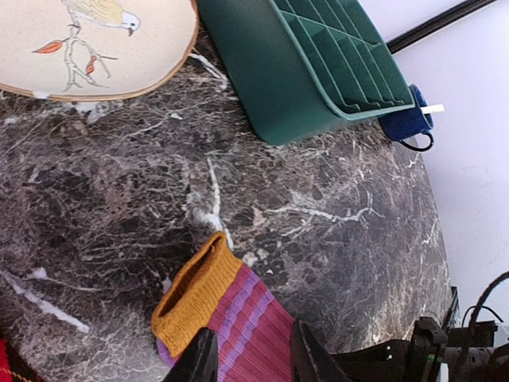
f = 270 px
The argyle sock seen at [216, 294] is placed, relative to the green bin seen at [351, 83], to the left in this shot.
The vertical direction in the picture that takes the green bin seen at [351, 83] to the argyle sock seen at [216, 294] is down.
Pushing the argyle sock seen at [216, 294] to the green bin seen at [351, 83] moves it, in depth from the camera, farther
